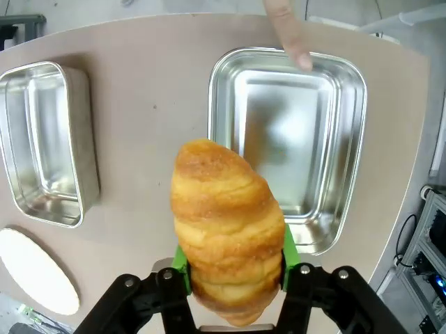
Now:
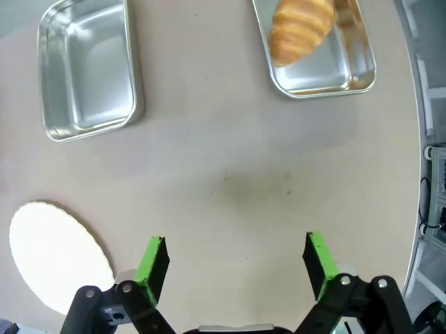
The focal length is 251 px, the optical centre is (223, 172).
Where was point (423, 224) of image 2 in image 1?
[398, 256]
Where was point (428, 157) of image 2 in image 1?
[424, 197]
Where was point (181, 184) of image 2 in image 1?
[130, 258]
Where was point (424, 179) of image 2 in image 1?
[413, 215]
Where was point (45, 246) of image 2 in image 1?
[25, 259]
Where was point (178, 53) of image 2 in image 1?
[132, 148]
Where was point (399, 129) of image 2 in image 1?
[354, 259]
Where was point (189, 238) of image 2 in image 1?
hidden
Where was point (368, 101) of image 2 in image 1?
hidden
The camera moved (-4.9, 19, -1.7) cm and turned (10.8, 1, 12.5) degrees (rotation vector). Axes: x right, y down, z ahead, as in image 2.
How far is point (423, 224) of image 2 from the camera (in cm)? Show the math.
In image 1: (398, 256)
Lens distortion: too large to triangulate
Depth by eye ≈ 121.8 cm
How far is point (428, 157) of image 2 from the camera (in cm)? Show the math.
In image 1: (424, 197)
Lens distortion: too large to triangulate
Depth by eye ≈ 114.3 cm
